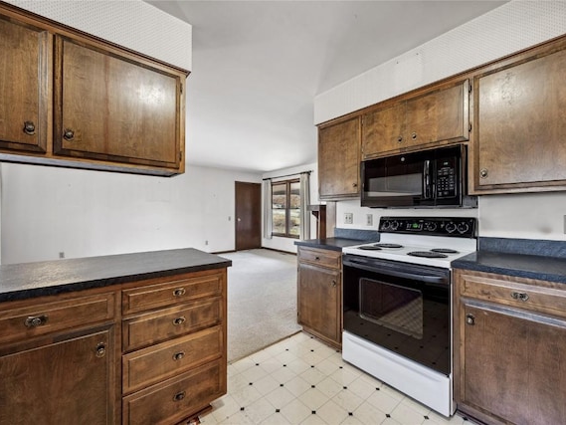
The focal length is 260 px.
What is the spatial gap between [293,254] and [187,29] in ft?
18.6

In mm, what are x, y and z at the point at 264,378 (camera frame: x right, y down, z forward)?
(-132, 1233, 1942)

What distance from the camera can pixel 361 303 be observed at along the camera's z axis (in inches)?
78.3

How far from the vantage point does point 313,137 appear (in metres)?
4.20

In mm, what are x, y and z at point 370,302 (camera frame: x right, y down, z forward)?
(667, 676, 1930)

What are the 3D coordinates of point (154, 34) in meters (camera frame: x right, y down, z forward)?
(-0.80, -1.12, 1.68)

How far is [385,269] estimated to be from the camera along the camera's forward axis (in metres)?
1.77

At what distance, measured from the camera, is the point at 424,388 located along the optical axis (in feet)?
5.25

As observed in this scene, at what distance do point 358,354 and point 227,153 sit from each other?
4353 millimetres

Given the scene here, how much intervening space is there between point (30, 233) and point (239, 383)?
4.65 metres

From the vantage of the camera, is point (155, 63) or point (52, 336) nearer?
point (52, 336)

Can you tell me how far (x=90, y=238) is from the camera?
16.6 feet

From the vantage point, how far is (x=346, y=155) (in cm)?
246

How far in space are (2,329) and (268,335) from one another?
194 cm

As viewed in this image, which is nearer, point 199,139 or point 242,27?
point 242,27

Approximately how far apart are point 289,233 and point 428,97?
549 cm

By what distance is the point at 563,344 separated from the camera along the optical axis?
115cm

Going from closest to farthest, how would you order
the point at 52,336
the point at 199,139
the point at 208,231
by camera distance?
1. the point at 52,336
2. the point at 199,139
3. the point at 208,231

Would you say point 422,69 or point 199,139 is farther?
point 199,139

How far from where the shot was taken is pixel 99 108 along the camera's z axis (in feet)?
4.96

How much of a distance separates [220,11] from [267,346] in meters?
2.59

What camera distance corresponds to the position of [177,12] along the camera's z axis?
1673 mm

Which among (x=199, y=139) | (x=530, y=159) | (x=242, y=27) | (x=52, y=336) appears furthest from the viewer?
(x=199, y=139)
